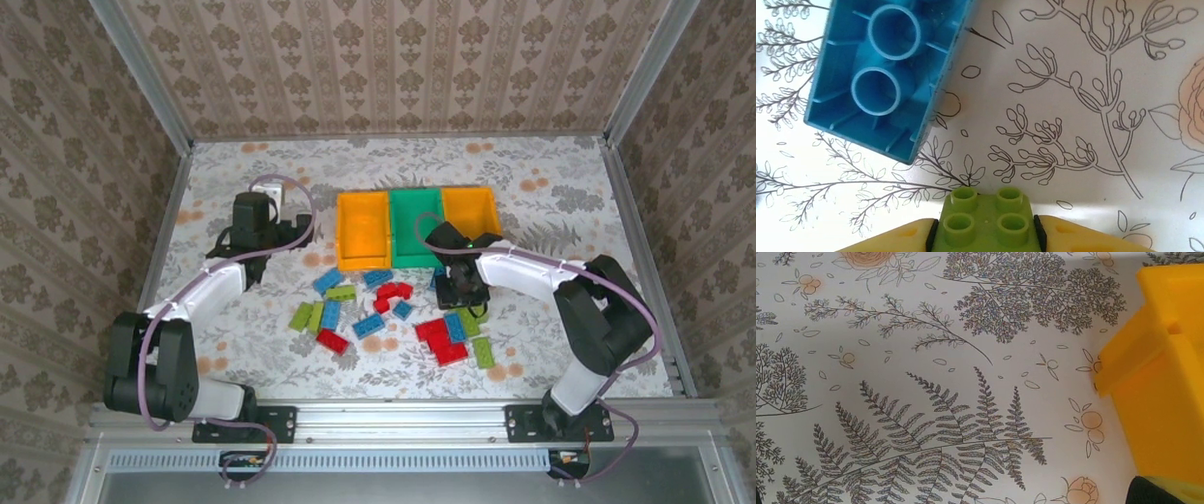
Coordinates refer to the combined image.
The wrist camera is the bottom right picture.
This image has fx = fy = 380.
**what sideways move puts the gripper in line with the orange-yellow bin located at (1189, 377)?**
Just about 10.3 centimetres to the right.

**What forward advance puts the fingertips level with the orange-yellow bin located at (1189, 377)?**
Approximately 6.7 centimetres.

